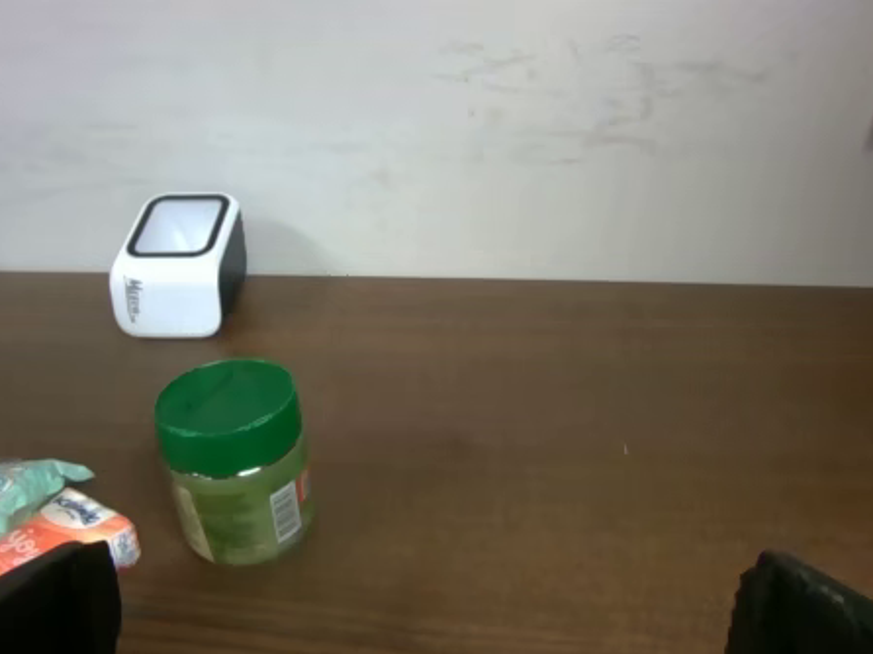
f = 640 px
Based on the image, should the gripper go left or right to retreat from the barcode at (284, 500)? Right.
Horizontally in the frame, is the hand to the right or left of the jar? Right.
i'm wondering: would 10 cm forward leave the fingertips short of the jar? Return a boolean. True
